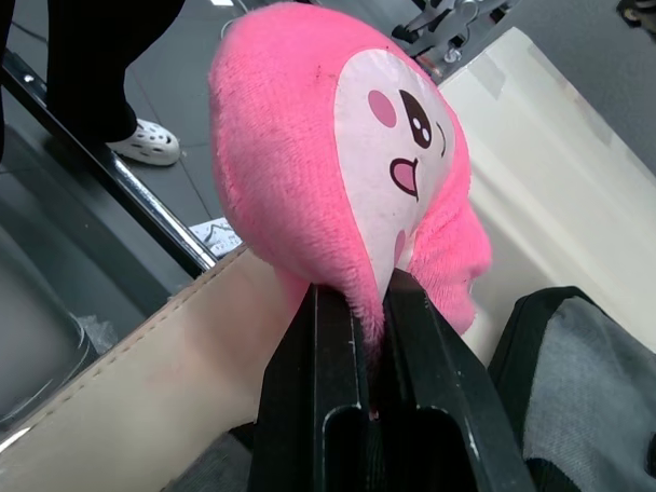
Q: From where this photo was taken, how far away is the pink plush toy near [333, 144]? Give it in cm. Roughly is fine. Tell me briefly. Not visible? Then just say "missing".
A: About 8cm.
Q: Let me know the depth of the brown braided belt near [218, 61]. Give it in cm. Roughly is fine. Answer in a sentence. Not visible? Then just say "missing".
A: missing
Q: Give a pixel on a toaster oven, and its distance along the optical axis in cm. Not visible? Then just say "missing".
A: missing
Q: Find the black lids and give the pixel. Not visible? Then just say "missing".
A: missing
